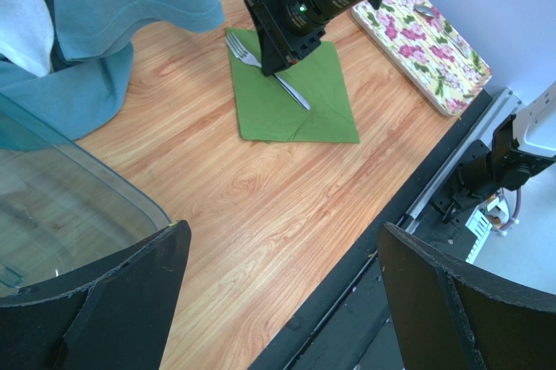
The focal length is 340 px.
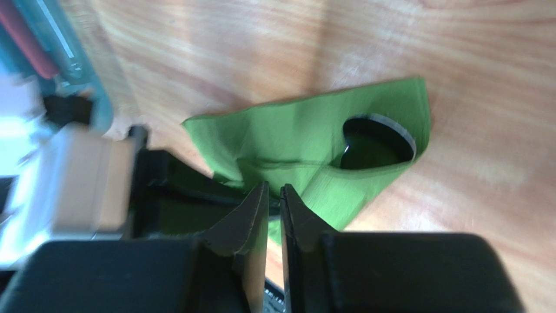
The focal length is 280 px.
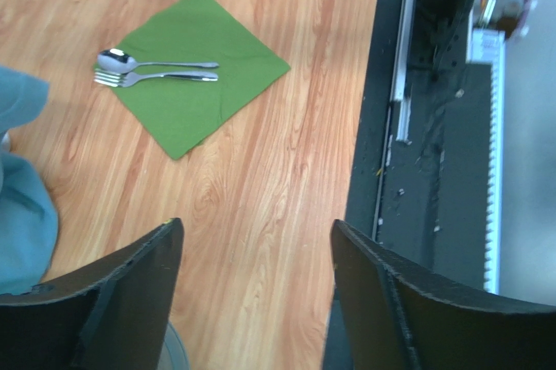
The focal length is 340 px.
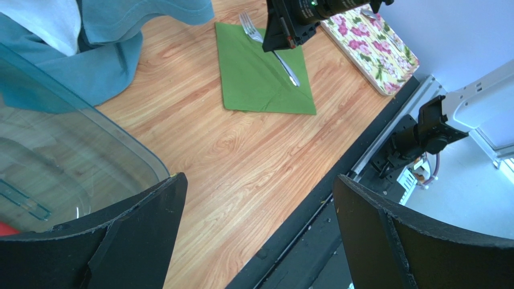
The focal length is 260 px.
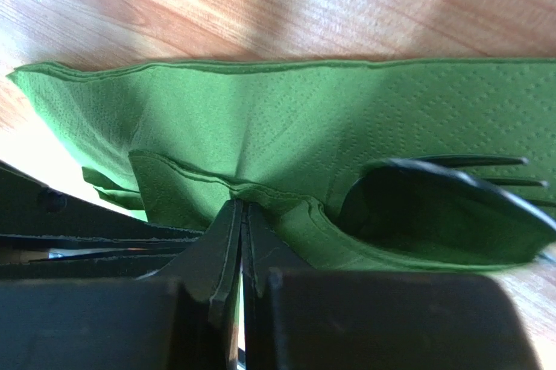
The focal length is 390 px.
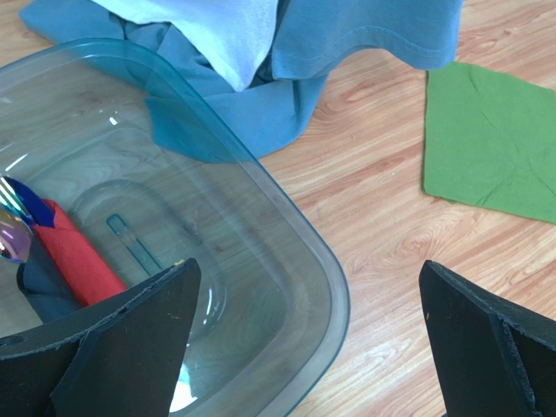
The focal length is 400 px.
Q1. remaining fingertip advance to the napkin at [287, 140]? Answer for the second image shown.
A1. Looks like 4.7 cm.

